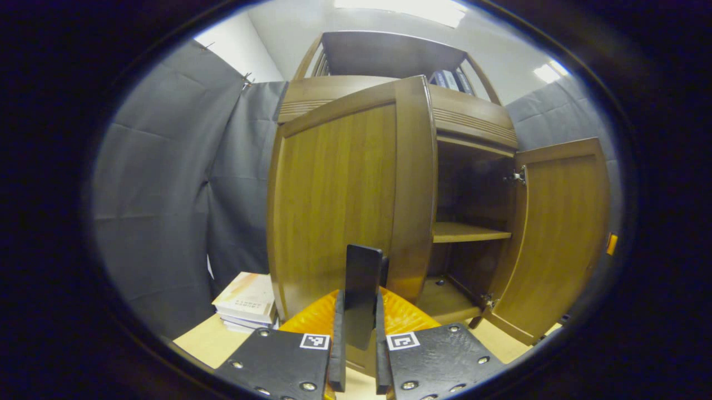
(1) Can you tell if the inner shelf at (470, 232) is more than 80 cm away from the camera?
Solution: no
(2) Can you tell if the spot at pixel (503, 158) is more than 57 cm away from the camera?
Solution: no
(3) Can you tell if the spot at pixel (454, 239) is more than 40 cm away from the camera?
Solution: no
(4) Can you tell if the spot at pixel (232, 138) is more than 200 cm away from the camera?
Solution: no
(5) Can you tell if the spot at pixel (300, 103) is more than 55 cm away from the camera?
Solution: no
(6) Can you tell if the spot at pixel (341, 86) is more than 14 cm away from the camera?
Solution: yes
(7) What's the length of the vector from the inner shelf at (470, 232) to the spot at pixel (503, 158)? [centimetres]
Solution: roughly 25.6 cm
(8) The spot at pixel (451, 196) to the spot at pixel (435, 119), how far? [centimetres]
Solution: roughly 43.8 cm
